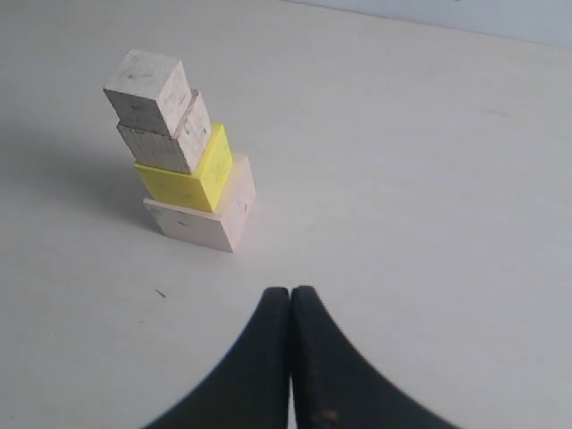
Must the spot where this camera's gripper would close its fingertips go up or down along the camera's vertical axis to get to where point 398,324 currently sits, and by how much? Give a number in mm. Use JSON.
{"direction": "down", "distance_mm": 89}

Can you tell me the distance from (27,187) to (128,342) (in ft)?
0.805

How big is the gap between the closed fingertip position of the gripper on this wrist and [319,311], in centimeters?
2.2

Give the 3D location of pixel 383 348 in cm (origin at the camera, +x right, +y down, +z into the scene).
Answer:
(9.3, 14.1, 41.4)

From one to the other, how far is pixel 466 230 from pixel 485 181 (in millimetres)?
67

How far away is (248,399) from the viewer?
6.8cm

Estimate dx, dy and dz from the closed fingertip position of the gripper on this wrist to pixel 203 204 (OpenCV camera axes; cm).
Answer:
(-7.5, -2.7, 27.7)

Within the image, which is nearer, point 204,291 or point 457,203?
point 204,291

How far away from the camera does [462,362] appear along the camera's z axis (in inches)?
15.88

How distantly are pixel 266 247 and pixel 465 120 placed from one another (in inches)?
11.45

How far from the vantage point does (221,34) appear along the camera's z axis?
2.150ft

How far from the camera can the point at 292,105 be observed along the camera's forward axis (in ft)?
1.888

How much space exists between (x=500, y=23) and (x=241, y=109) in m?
0.362

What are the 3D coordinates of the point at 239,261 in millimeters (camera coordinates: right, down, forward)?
(-47, 69, 469)

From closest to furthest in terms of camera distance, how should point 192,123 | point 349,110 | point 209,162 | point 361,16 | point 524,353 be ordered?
point 192,123
point 209,162
point 524,353
point 349,110
point 361,16

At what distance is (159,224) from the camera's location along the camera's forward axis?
0.463 metres

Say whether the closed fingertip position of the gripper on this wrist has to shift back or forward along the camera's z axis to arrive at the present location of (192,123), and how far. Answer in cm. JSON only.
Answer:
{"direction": "forward", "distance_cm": 21.7}

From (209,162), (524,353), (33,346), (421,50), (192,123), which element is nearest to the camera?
(192,123)

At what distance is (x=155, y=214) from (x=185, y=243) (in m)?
0.059

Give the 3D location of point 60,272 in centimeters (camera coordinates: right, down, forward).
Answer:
(-24.1, 8.1, 47.9)

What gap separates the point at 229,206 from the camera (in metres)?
0.419

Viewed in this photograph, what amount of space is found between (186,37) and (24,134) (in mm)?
260

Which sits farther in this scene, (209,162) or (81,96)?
(81,96)

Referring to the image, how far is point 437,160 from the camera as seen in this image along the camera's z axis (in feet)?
1.695

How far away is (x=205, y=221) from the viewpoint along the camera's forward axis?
0.417 metres

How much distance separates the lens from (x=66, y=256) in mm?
488

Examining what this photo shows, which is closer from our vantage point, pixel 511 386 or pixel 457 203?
pixel 511 386
